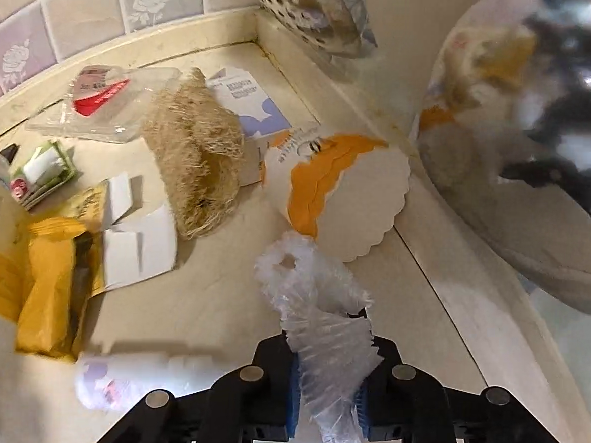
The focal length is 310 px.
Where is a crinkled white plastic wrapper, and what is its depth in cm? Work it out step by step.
Position in the image: (314, 292)
Edges: (293, 352), (370, 323)
Apparent size = √((370 − 293)² + (352 − 323)²) = 82 px
Physical size ≈ 2.6 cm
Distance = focal length × physical size ÷ apparent size = 310 × 2.6 ÷ 82 = 9.8 cm
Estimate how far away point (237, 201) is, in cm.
16.0
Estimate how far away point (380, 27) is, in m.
0.105
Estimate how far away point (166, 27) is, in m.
0.256
